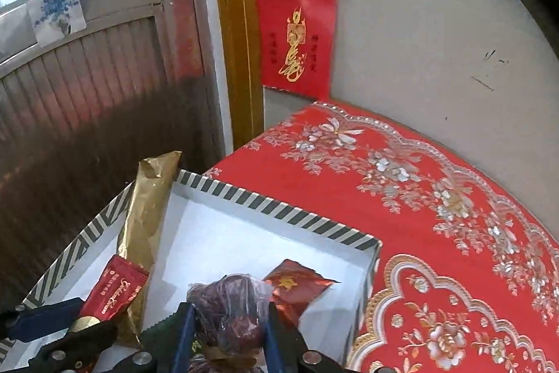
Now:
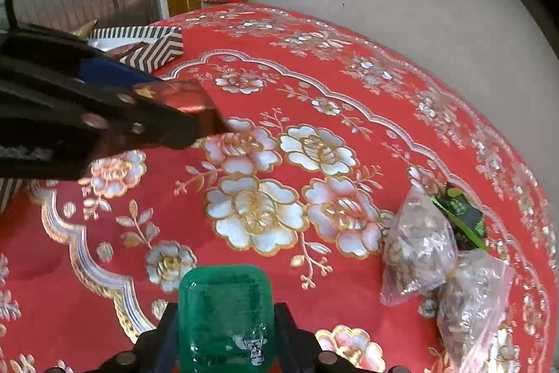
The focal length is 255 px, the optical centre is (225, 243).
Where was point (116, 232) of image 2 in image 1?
out of view
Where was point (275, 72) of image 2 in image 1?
[464, 308]
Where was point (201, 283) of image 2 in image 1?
out of view
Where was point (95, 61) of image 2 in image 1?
moved
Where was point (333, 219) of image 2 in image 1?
out of view
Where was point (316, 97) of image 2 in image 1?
[493, 341]
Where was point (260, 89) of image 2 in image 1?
[462, 351]
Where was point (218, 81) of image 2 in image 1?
[430, 348]
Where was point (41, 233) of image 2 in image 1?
out of view
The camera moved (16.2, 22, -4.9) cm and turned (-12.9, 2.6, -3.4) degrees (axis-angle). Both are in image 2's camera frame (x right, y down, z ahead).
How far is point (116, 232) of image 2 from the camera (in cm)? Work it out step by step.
Same point in image 1: out of view, so can't triangulate
Depth: about 14.9 cm
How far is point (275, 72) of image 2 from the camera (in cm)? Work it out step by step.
Same point in image 1: (464, 308)
Lens distortion: too large to triangulate
Depth: about 22.4 cm
